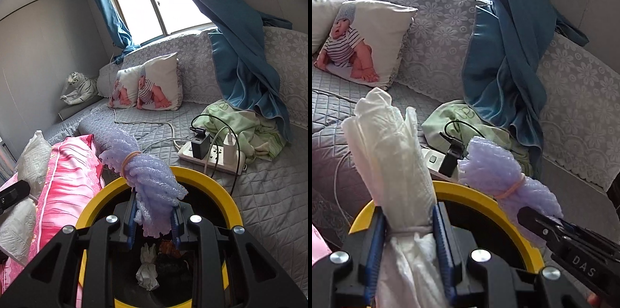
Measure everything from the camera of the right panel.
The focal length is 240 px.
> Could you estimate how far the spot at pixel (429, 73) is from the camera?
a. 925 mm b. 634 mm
a.
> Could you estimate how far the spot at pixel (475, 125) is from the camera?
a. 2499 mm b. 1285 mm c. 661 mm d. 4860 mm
c.
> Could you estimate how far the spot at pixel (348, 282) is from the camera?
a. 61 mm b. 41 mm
a.
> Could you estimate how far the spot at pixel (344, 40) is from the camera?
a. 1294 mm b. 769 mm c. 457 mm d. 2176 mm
b.
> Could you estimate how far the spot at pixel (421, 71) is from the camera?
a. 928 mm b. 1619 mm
a.
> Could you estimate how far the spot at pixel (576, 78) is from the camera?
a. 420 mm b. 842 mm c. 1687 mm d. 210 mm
b.
